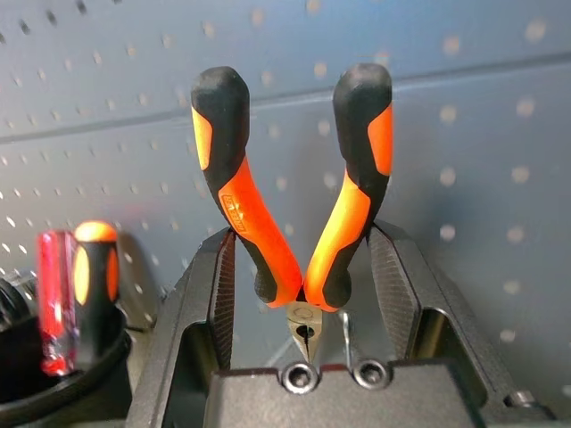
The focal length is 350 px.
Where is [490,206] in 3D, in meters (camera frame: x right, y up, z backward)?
(0.087, 0.003, -0.145)

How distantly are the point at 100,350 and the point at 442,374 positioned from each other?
0.202m

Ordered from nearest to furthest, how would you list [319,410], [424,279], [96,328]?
[319,410] < [424,279] < [96,328]

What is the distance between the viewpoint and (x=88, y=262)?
20.7 centimetres

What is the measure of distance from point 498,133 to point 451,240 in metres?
0.048

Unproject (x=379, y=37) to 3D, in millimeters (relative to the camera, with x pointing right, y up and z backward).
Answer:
(38, 68, -135)

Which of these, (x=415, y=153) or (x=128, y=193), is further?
(x=128, y=193)

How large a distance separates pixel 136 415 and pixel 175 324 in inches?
0.96

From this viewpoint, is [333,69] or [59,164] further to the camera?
[59,164]

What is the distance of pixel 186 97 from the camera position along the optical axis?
7.03 inches

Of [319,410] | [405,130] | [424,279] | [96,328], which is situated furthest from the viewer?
[96,328]

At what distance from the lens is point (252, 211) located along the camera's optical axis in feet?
0.392

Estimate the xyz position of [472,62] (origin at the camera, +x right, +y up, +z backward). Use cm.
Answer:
(7.2, 5.6, -13.0)

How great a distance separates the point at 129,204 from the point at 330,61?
0.147 meters

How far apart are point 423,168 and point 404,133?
0.057ft

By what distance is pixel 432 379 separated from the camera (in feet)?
0.221

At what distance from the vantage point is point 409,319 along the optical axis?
9.8 centimetres

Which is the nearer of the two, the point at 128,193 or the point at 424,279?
the point at 424,279

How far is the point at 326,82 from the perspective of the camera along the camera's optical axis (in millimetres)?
149

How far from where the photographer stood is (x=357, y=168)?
0.349ft

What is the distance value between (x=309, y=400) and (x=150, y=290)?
19.9 centimetres

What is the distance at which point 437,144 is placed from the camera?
0.145 meters

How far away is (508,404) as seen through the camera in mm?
74
